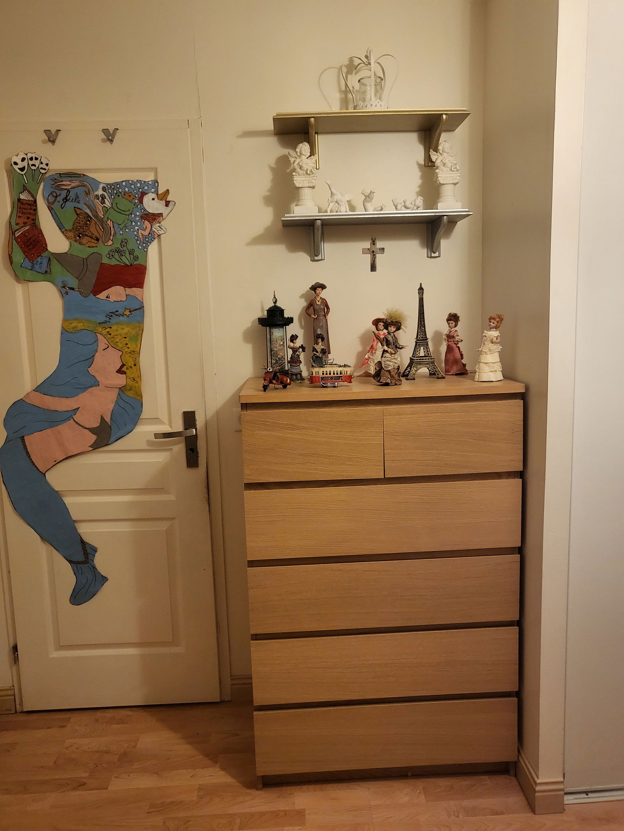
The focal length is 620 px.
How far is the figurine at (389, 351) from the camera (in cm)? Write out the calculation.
Opposite edges: (396, 317), (388, 385)
Actual size ≈ 20.5 cm
Apparent size = √((396 - 388)² + (385 - 317)²) = 68 px
Distance from the camera = focal length × actual size / apparent size = 620 × 20.5 / 68 = 186.9 cm
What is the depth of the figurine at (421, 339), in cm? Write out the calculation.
Opposite edges: (420, 283), (443, 378)
Actual size ≈ 32.0 cm
Apparent size = √((443 - 420)² + (378 - 283)²) = 98 px
Distance from the camera = focal length × actual size / apparent size = 620 × 32.0 / 98 = 202.4 cm
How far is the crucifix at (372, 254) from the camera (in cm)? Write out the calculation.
Opposite edges: (373, 236), (373, 272)
Actual size ≈ 12.2 cm
Apparent size = 272 - 236 = 36 px
Distance from the camera = focal length × actual size / apparent size = 620 × 12.2 / 36 = 210.1 cm
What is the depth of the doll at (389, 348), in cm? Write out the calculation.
Opposite edges: (393, 319), (386, 385)
Actual size ≈ 19.8 cm
Apparent size = √((393 - 386)² + (385 - 319)²) = 66 px
Distance from the camera = focal length × actual size / apparent size = 620 × 19.8 / 66 = 186.0 cm
